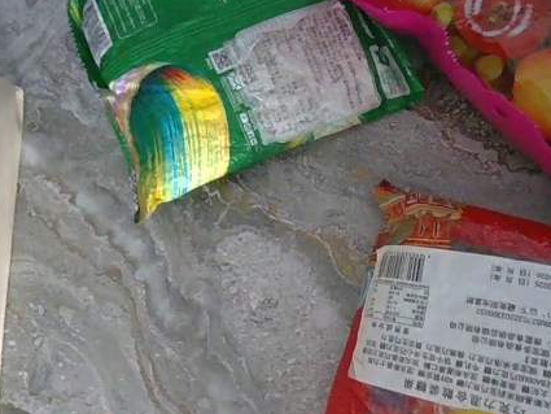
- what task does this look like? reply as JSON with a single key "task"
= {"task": "probably picking or sorting packaged items on a surface"}
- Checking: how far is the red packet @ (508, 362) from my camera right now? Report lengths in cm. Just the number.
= 18.2
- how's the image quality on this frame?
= Slightly soft and grainy
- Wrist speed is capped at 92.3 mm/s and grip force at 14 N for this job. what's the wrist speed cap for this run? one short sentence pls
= The wrist speed cap is 92.3 mm/s.
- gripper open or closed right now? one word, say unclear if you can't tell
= Unclear
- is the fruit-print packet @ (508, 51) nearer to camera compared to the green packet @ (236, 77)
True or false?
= true
